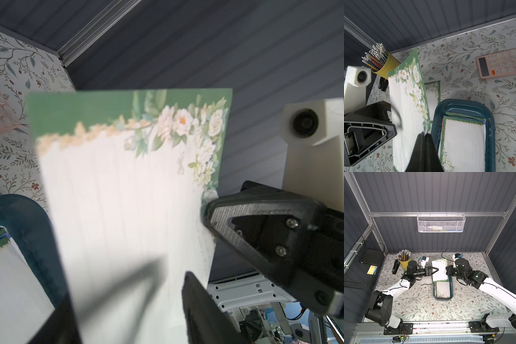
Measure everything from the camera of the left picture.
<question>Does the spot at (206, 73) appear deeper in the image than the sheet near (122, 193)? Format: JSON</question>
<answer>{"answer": true}</answer>
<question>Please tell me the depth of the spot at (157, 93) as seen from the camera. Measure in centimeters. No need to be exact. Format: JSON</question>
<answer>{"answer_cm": 7}</answer>
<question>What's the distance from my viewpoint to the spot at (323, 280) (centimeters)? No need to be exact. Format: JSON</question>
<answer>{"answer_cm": 15}</answer>
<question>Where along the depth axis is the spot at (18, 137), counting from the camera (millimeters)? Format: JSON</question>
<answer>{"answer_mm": 317}</answer>
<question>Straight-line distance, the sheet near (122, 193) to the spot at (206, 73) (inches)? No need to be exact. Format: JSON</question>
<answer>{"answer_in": 26}</answer>
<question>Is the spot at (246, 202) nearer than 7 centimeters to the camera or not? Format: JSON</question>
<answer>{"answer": false}</answer>
